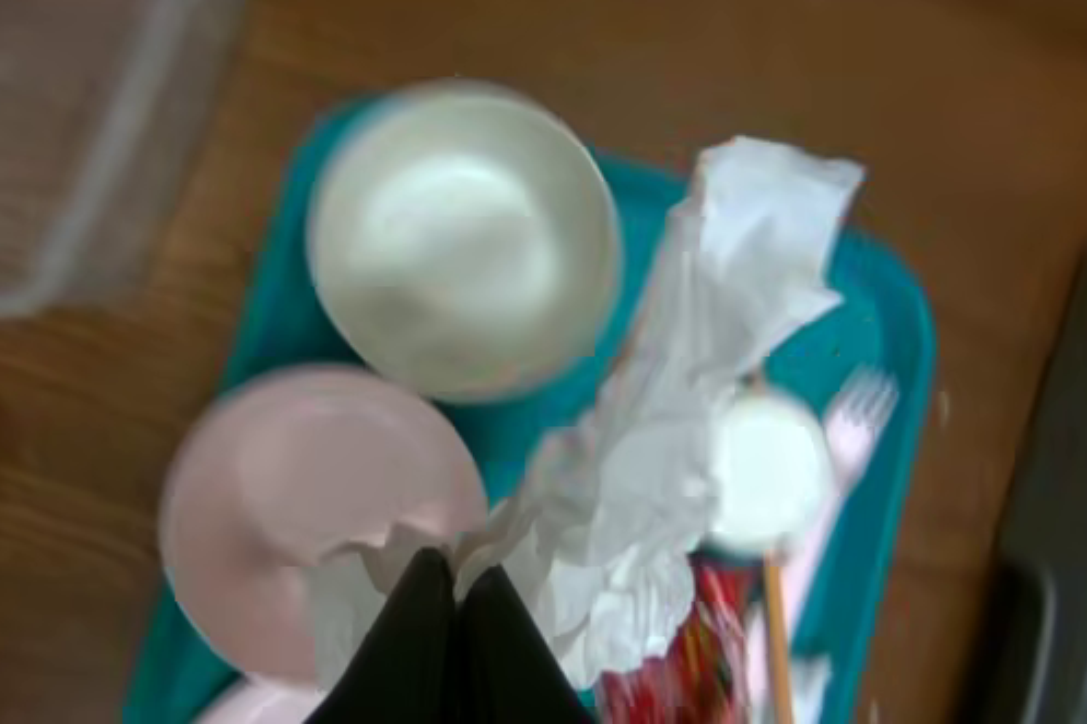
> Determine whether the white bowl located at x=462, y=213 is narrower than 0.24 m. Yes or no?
yes
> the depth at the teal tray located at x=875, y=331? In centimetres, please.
33.6 cm
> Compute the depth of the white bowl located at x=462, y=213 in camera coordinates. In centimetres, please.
31.2 cm
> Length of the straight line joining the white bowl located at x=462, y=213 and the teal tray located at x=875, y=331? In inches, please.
8.1 in
